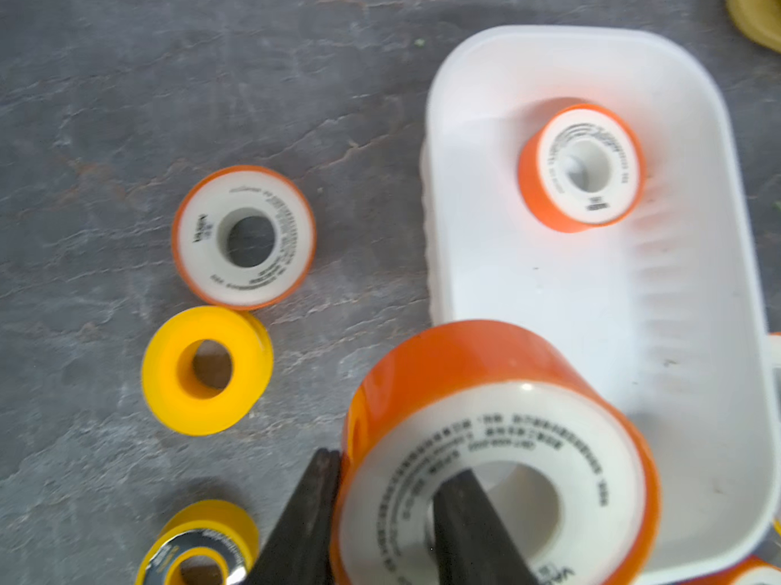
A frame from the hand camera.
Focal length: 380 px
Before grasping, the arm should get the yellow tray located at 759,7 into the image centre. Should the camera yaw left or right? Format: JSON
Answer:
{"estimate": "right"}
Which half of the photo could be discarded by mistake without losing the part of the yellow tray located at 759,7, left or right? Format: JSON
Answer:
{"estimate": "left"}
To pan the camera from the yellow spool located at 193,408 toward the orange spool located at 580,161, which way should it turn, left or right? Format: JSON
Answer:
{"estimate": "right"}
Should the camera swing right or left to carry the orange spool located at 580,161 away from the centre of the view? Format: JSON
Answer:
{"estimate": "left"}
